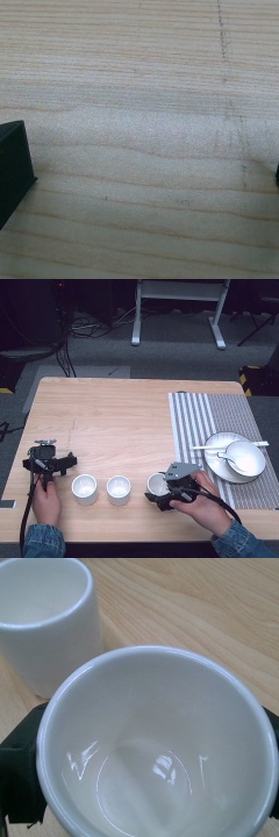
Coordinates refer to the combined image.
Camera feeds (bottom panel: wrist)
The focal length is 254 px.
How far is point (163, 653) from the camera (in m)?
0.086
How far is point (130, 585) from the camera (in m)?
0.235
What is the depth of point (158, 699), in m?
0.095
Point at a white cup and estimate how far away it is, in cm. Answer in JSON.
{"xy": [158, 744], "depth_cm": 10.6}
